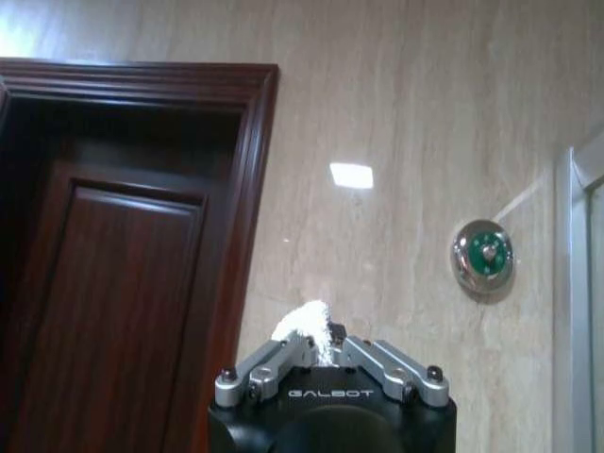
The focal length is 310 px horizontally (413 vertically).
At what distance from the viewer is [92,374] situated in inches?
29.25

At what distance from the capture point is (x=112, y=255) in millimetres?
785

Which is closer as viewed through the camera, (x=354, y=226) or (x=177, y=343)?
(x=354, y=226)

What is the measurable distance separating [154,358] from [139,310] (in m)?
0.10

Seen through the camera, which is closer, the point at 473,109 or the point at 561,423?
the point at 561,423

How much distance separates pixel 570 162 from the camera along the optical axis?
0.46 meters

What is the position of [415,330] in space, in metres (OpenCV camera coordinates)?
(0.183, 0.121, 0.504)

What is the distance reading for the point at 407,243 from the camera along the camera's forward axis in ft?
1.74

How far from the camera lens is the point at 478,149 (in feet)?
1.75

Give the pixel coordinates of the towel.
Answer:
[304, 322]

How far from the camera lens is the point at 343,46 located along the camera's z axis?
2.042 feet

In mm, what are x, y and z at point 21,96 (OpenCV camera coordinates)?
(-736, -265, 794)

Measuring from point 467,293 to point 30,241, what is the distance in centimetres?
108.4

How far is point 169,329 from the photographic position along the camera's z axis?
2.348 ft

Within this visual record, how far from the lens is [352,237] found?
1.815 ft

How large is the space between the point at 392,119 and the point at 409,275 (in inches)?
8.67

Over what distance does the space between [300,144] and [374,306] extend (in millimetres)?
270

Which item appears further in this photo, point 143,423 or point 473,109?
point 143,423
